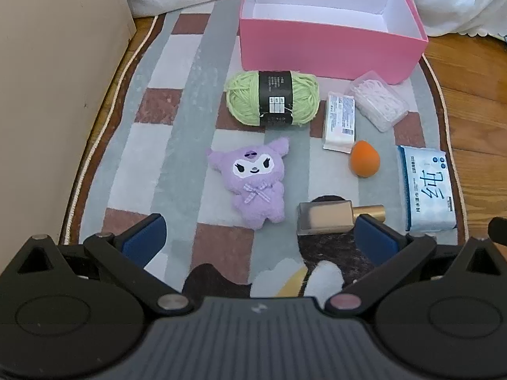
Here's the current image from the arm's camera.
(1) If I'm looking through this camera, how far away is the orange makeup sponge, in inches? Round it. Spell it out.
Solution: fourteen inches
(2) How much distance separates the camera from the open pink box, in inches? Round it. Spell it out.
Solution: sixteen inches
